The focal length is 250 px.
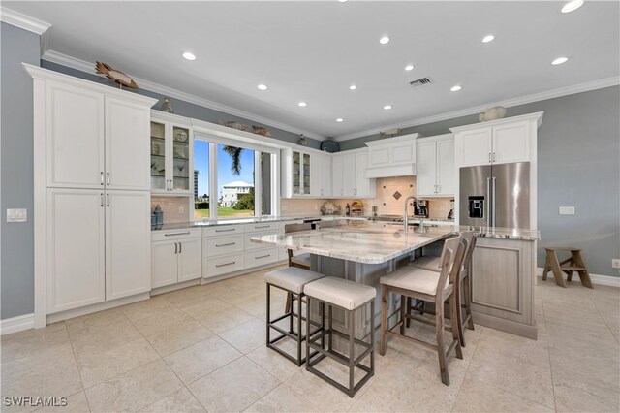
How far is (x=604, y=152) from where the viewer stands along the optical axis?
3.66 m

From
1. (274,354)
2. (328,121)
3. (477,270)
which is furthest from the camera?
(328,121)

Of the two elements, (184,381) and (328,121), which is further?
(328,121)

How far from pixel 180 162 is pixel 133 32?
65.2 inches

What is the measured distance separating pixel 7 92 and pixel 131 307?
240 centimetres

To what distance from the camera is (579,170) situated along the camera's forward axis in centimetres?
382

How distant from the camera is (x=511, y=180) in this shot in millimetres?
3715

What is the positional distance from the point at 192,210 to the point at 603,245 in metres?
6.17

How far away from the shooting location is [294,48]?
2.81 meters

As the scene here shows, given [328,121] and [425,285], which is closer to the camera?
[425,285]

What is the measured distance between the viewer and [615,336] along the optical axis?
7.38 ft

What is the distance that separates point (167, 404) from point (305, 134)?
222 inches

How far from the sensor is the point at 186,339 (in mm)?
2232

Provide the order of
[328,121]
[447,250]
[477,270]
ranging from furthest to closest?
[328,121] > [477,270] > [447,250]

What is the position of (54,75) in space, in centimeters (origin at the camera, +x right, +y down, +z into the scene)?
(-249, -128, 247)

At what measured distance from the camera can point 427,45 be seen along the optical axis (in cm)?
274

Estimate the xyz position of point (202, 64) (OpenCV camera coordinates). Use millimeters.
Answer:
(-1319, -1749, 3125)

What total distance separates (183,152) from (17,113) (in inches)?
65.2

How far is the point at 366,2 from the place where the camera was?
215cm

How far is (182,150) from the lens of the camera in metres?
3.79

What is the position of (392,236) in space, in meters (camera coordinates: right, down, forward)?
(0.74, 0.26, 2.27)

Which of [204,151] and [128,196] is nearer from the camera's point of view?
[128,196]

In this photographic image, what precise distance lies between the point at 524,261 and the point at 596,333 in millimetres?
955
